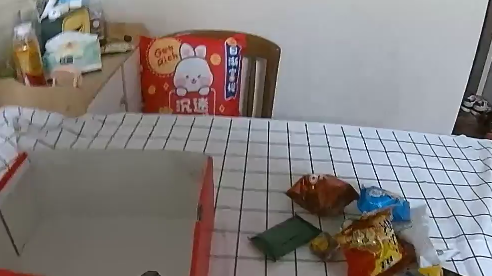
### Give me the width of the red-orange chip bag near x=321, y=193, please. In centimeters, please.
7.4

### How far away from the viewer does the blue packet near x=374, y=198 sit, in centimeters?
49.4

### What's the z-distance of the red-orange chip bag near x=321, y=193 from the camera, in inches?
19.7

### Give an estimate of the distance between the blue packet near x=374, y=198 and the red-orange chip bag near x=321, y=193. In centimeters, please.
7.2

